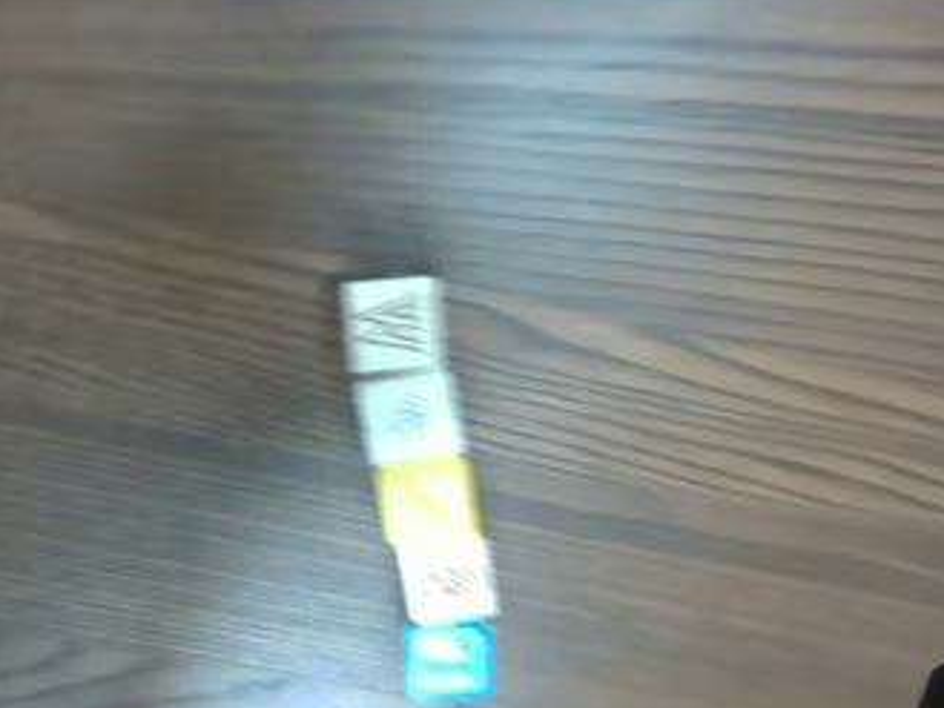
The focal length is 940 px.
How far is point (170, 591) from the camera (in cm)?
35.1
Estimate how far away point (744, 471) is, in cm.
35.3
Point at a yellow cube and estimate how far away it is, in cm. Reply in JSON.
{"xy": [426, 488], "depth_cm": 31.3}
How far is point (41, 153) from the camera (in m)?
0.308
